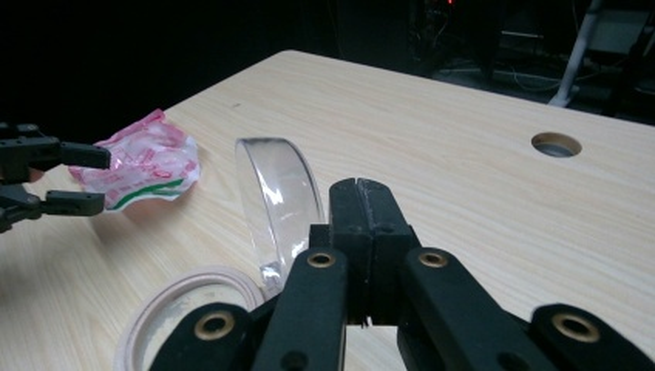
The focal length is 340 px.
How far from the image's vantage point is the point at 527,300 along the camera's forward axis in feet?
0.834

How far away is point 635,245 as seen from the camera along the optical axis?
27.7cm

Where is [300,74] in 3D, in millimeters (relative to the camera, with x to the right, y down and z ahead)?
(-49, -202, 615)

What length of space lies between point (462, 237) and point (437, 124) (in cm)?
18.8

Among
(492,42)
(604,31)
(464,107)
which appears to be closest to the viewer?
(464,107)

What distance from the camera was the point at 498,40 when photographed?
147.0cm

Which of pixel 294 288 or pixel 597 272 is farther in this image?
pixel 597 272

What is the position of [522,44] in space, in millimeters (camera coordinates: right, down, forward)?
(1111, -800, 1890)

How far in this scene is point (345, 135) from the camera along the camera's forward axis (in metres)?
0.452

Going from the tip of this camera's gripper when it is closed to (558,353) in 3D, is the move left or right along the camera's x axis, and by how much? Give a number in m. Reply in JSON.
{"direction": "right", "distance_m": 0.027}

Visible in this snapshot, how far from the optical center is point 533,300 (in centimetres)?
25.4

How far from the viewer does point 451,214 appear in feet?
1.073

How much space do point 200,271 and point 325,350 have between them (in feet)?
0.556

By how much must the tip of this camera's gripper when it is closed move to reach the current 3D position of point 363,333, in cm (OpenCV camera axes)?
(1.9, 10.5, 14.0)

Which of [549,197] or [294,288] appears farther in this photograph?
[549,197]

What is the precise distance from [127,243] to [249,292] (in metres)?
0.242

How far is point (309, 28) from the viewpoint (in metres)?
1.494

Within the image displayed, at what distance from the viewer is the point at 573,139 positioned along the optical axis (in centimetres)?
38.6

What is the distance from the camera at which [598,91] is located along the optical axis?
1.514 meters

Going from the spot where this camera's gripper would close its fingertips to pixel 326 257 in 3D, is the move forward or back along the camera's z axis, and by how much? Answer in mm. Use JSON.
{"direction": "back", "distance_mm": 38}

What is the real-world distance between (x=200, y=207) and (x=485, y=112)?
38.5 cm

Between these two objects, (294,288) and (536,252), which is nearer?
(294,288)

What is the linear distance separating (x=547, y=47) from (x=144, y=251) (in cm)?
213.7

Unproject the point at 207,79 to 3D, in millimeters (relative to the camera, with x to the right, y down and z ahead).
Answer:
(-485, -429, 1363)

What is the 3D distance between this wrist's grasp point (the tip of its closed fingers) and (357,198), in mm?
11

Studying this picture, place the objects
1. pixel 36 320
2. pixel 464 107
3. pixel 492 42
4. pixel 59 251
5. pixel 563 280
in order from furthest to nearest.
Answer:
1. pixel 492 42
2. pixel 464 107
3. pixel 59 251
4. pixel 36 320
5. pixel 563 280
